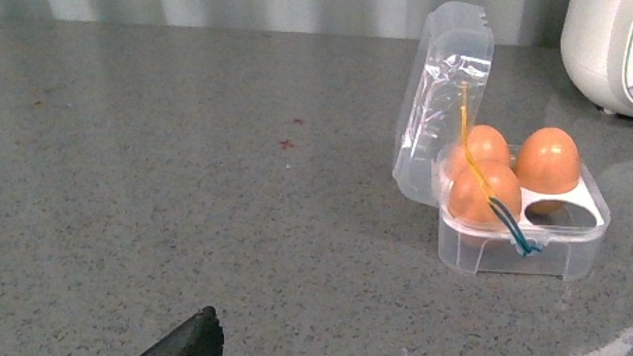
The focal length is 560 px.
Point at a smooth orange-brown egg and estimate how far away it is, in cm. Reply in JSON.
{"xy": [548, 168], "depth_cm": 34.8}
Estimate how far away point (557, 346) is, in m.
0.286
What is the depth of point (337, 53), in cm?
69.1
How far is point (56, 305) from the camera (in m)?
0.294
